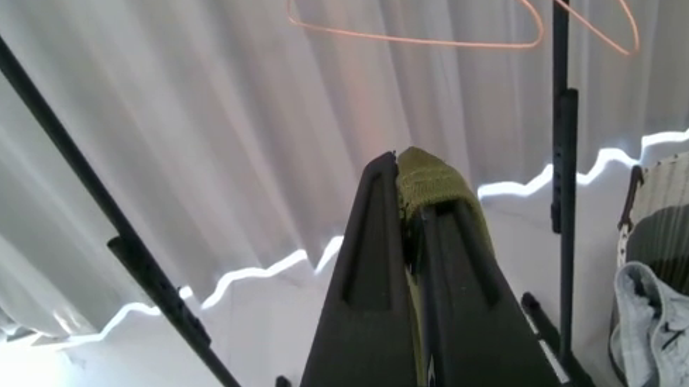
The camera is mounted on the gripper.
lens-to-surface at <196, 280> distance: 1.57 m
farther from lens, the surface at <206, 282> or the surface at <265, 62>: the surface at <206, 282>
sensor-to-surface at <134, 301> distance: 1.64 m
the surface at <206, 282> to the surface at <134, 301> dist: 0.28 m
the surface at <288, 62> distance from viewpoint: 1.24 m
